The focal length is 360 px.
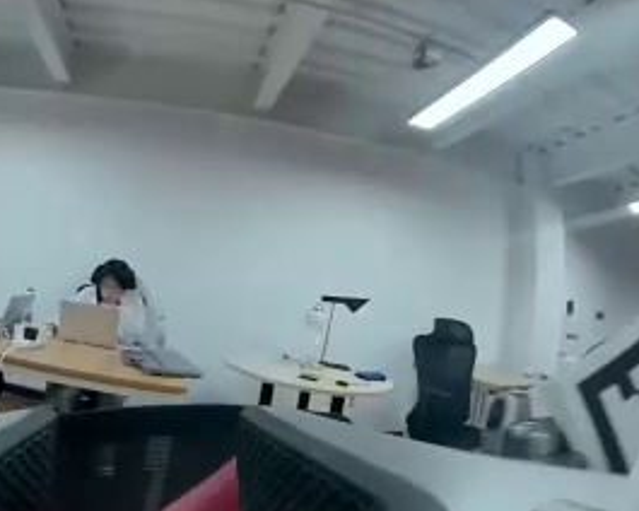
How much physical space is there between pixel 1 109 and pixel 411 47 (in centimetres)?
326.7

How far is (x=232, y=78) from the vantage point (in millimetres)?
2811

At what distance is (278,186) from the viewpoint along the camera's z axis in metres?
2.978

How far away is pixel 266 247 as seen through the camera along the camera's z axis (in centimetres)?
290.4

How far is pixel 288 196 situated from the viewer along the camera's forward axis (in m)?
3.006

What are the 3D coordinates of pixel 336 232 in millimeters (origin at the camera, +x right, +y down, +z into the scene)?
(140, -187, 3159)

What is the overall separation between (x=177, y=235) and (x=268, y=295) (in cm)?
86.1

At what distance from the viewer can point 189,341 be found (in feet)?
8.599

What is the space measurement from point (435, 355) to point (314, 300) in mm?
990

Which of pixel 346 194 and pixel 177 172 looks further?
pixel 346 194

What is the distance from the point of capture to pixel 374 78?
297.2 centimetres

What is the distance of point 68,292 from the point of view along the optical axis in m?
2.238

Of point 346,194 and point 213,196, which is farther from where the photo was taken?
point 346,194

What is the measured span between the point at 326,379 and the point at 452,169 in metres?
2.578

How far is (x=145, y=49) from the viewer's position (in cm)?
241.1

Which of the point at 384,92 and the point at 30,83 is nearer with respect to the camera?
the point at 30,83

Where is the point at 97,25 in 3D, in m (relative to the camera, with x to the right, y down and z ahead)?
(-1.460, -1.751, 2.037)

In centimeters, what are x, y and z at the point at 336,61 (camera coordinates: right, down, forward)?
(21.3, -146.5, 274.3)

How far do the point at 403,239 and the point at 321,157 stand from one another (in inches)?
39.81

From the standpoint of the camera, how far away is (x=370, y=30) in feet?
7.849

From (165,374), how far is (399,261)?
2468 millimetres
